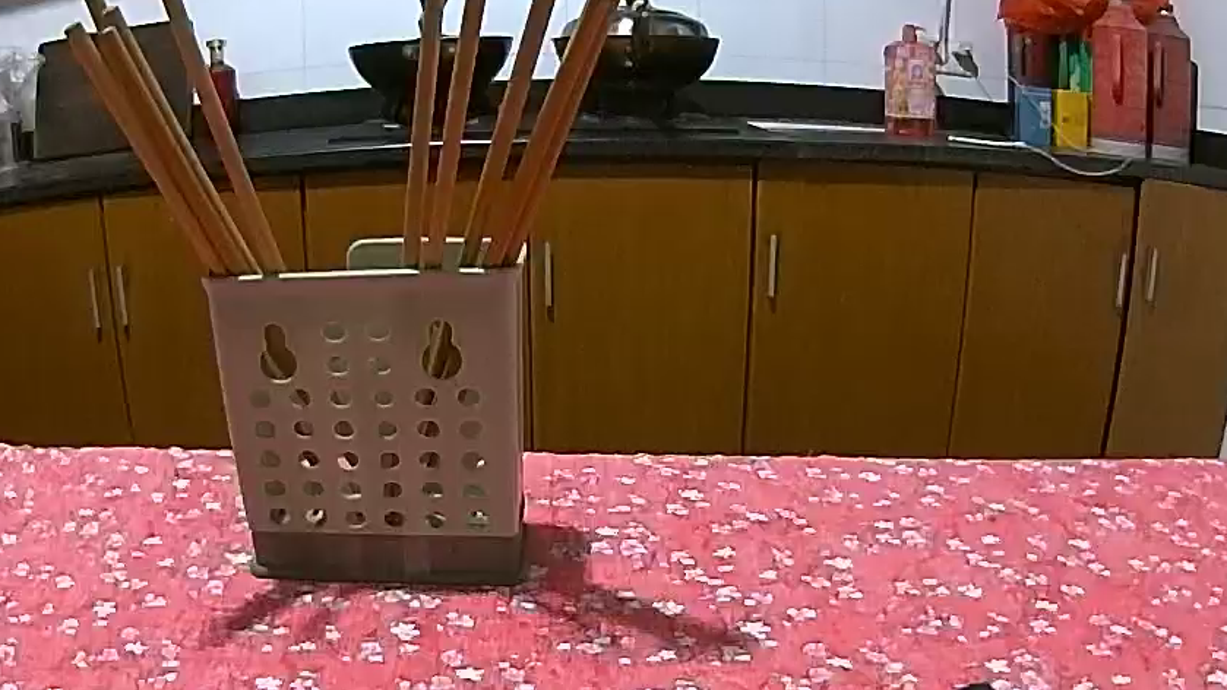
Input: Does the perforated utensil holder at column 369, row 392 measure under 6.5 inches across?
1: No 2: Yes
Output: 2
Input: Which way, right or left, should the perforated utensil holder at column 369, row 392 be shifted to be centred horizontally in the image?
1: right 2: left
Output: 1
